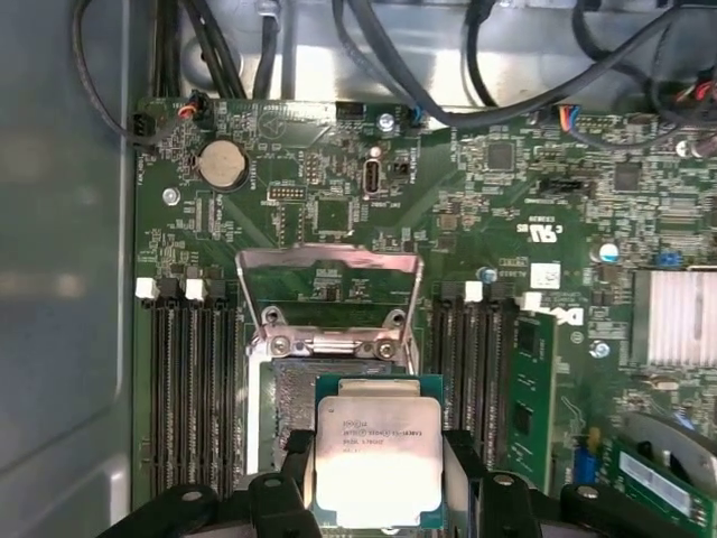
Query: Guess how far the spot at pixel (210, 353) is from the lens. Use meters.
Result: ~0.197m.
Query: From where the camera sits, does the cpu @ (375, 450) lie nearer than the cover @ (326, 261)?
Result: Yes.
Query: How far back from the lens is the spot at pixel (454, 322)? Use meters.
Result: ~0.197m.
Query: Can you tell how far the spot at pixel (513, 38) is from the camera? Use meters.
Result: ~0.211m.
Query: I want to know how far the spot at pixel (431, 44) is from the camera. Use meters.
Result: ~0.210m.
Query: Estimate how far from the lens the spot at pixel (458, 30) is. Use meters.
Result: ~0.210m.
